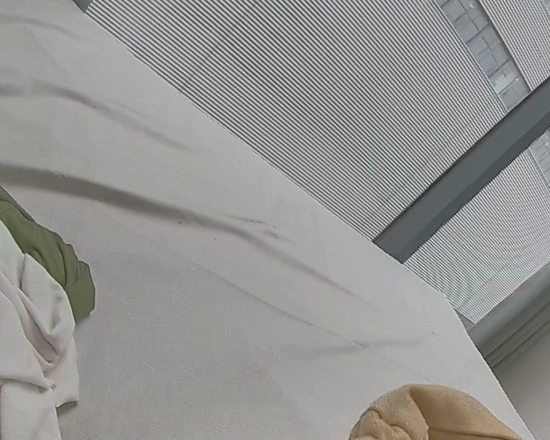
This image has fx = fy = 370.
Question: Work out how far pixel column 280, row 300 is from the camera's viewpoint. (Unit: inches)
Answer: Somewhere near 22.8 in.

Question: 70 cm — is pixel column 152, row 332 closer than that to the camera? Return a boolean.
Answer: true

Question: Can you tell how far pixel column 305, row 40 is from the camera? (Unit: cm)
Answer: Pixel column 305, row 40 sits about 113.9 cm away.

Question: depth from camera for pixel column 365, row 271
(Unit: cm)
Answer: About 98.6 cm from the camera.

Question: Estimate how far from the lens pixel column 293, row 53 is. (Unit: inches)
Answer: Looks like 45.3 in.

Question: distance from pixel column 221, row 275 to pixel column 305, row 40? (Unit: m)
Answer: Best guess: 0.891 m.

